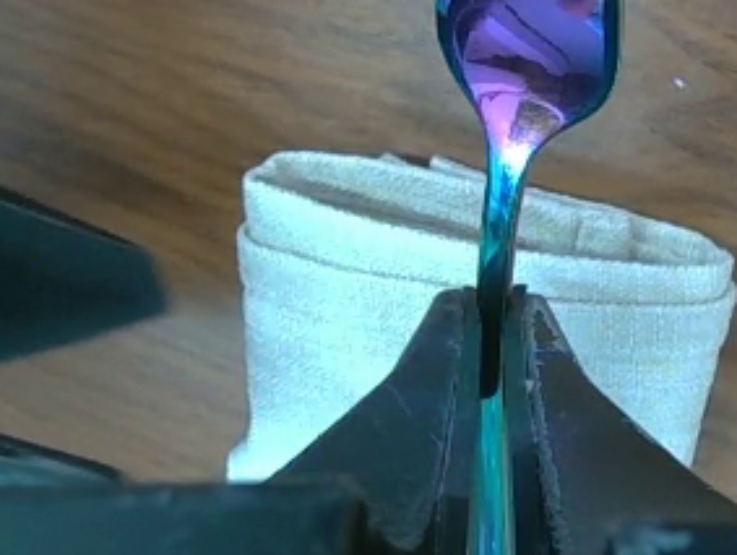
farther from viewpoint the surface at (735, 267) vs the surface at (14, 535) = the surface at (735, 267)
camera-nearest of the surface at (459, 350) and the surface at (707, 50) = the surface at (459, 350)
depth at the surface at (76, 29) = 22.8 centimetres
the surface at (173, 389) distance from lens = 24.2 centimetres
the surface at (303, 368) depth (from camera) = 18.7 centimetres
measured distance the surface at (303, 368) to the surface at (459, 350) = 7.1 centimetres
